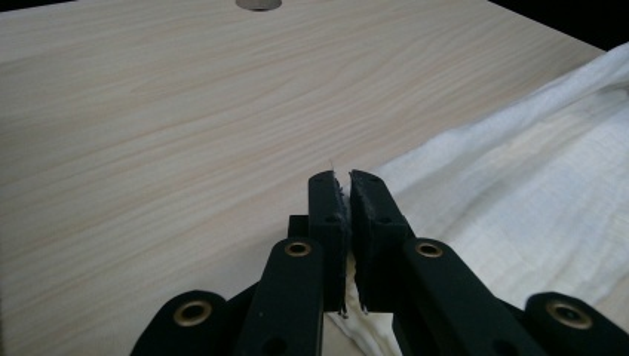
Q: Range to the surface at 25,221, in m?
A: 0.161 m
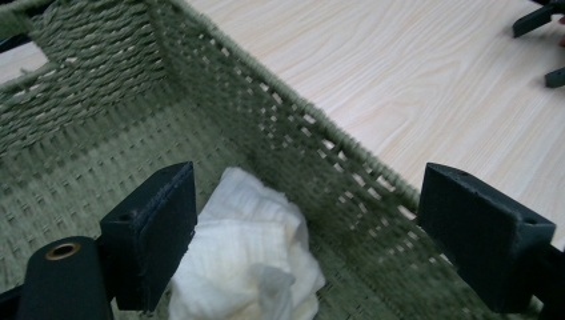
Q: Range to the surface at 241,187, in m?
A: 0.221 m
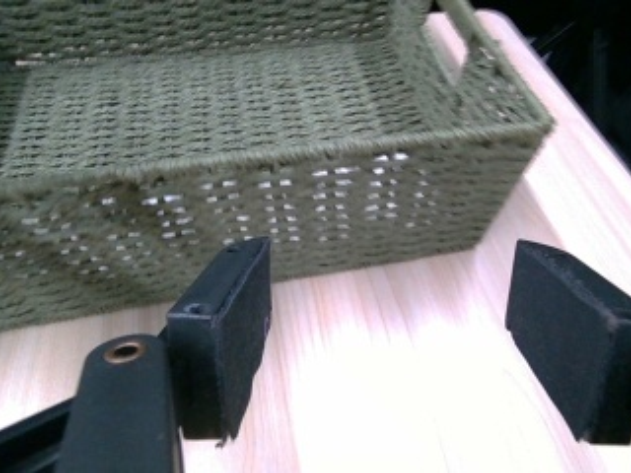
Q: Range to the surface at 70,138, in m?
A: 0.357 m
